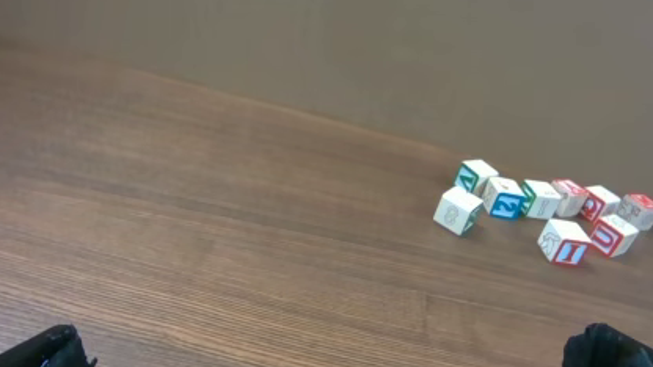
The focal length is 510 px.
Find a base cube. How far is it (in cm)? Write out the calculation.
Location: (564, 242)
Edge pixels: (553, 263), (573, 223)
Size in the image = sqrt((573 - 553)^2 + (263 - 223)^2) = 45 px
Actual size: about 4.1 cm
Distance from the camera = focal length * actual size / size in the image = 510 * 4.1 / 45 = 46.5 cm
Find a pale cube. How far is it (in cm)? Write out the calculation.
Location: (460, 204)
Edge pixels: (447, 228), (468, 193)
Size in the image = sqrt((468 - 447)^2 + (228 - 193)^2) = 41 px
Actual size: about 3.8 cm
Distance from the camera = focal length * actual size / size in the image = 510 * 3.8 / 41 = 47.3 cm
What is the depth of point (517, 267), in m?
0.447
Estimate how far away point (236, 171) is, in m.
0.479
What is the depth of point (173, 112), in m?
0.556
